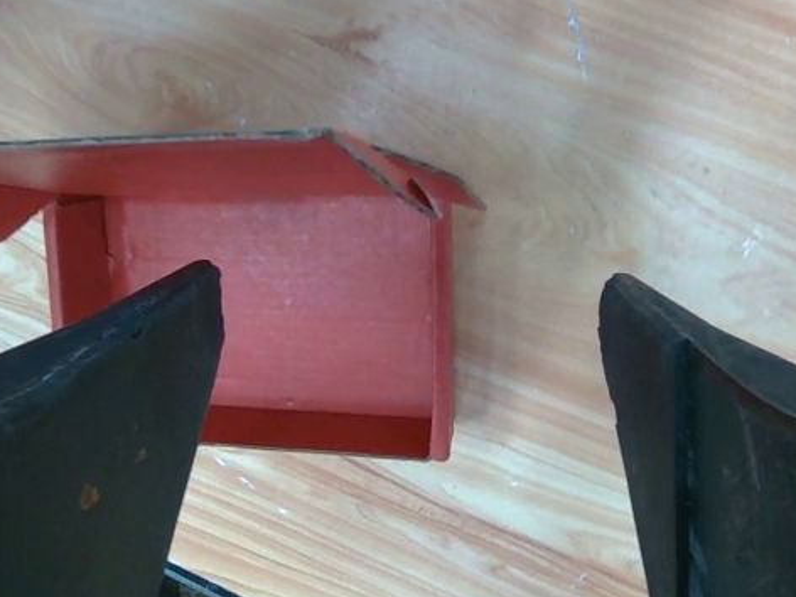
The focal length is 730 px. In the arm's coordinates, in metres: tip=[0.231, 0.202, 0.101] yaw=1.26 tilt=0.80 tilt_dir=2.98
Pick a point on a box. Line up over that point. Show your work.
Box: pixel (312, 213)
Spot straight below the gripper: (463, 224)
Gap right in the picture ≈ -0.051 m
Gap up in the picture ≈ 0.004 m
Picture right, in the arm's axes = (cos(yaw), sin(yaw)) = (cos(1.26), sin(1.26)) = (0.306, 0.952)
Picture up, in the arm's axes = (-sin(yaw), cos(yaw)) = (-0.952, 0.306)
Move = gap right × picture right + gap up × picture up = -0.051 × (0.306, 0.952) + 0.004 × (-0.952, 0.306) = (-0.019, -0.047) m
New position = tip + move = (0.231, 0.202) + (-0.019, -0.047) = (0.212, 0.155) m
Distance to move = √((-0.019)² + (-0.047)²) = 0.051 m
Lined up already (within 0.02 m)? 0.051 ≥ 0.02, so no
